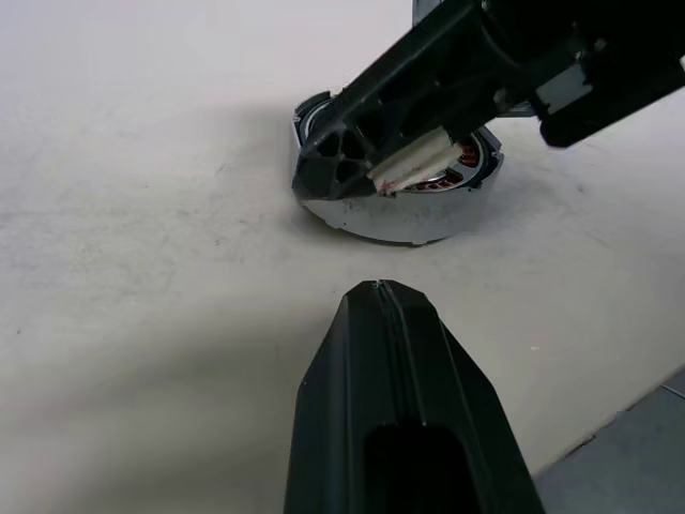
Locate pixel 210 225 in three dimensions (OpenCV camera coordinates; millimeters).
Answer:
(-51, -13, 167)

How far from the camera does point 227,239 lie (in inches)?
6.40

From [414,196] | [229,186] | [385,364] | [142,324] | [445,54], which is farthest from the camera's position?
[229,186]

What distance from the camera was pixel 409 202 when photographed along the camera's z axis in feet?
0.510

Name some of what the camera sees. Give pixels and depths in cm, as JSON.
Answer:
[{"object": "table", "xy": [128, 214], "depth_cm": 16.5}]

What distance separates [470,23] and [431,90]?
1.9 centimetres

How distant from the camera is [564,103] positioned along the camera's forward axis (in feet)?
0.384

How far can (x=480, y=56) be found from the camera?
105mm

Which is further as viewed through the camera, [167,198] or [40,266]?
[167,198]

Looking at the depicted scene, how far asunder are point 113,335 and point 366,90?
0.342ft

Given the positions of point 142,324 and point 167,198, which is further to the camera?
point 167,198

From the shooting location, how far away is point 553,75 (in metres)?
0.109

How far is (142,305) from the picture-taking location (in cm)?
13.6

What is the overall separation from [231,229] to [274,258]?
0.077 feet

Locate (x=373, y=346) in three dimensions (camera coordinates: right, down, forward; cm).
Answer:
(0.5, 1.4, 6.8)

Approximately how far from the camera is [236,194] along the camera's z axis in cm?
18.3

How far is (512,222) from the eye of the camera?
0.618 ft
